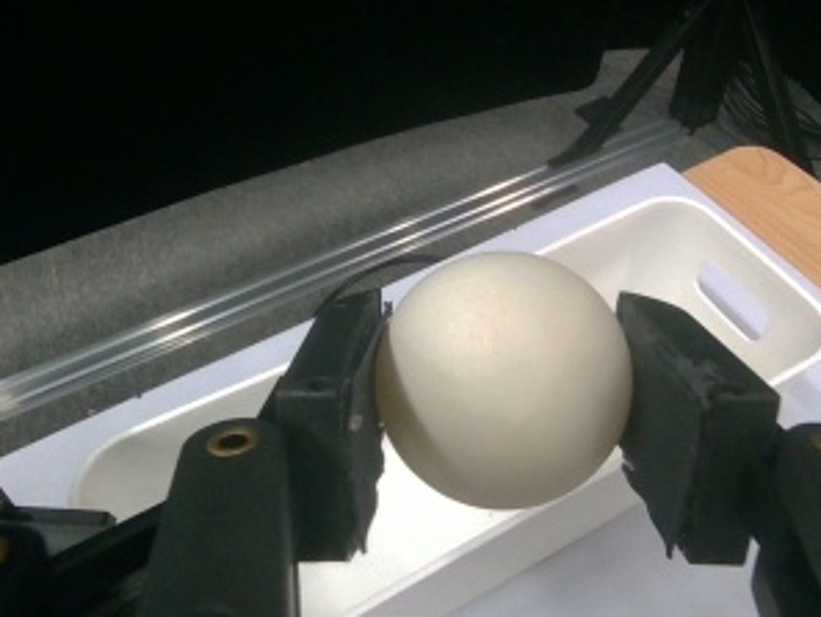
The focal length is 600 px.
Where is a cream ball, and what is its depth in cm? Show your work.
Position in the image: (496, 380)
Edges: (504, 253), (504, 507)
Apparent span = 507 - 253 = 254 px
Physical span ≈ 3.8 cm
Depth = focal length · physical span / apparent span = 600 · 3.8 / 254 = 9.0 cm
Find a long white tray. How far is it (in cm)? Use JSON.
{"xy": [739, 255], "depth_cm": 25.9}
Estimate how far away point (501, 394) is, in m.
0.083
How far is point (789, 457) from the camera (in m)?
0.066
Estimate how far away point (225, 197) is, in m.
1.424
